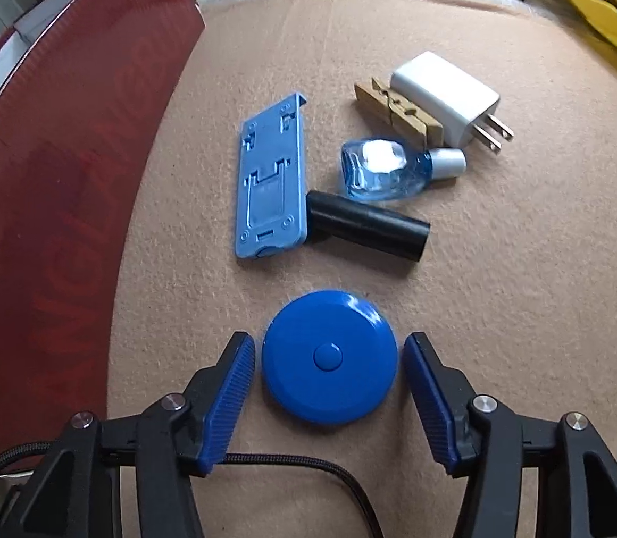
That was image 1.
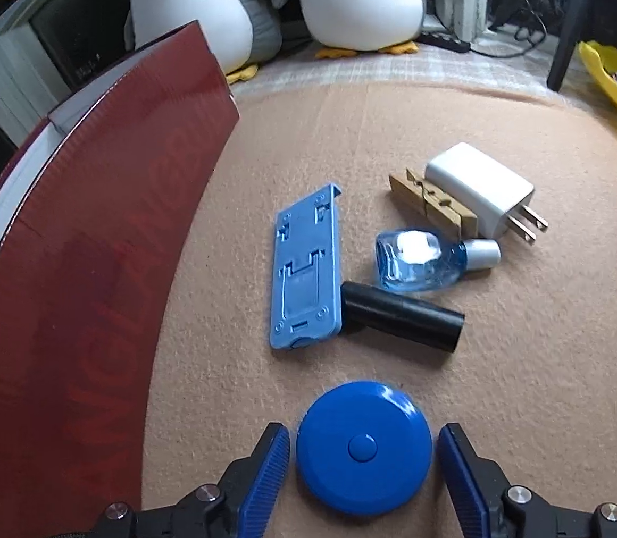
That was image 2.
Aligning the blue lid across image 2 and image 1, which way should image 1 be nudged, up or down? Down.
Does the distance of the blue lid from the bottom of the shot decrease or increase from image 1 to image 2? Decrease.
